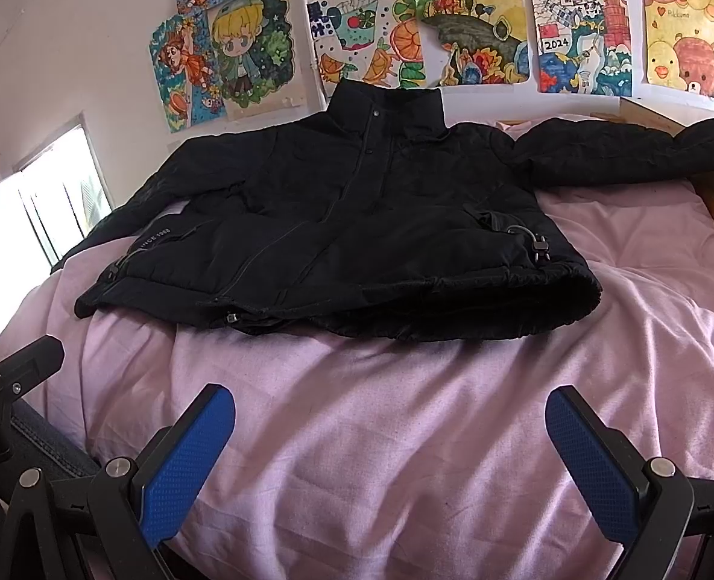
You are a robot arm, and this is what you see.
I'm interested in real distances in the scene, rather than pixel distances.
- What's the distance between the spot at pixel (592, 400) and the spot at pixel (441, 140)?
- 561 millimeters
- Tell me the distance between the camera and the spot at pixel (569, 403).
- 92 millimeters
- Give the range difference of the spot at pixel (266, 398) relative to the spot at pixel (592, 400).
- 58 millimeters
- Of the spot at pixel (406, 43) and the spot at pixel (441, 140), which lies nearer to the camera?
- The spot at pixel (441, 140)
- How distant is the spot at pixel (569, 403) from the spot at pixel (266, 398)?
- 180 millimeters
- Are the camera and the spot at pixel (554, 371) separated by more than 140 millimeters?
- Yes
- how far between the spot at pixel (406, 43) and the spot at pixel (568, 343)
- 808 millimeters
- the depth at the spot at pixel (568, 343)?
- 201 millimeters
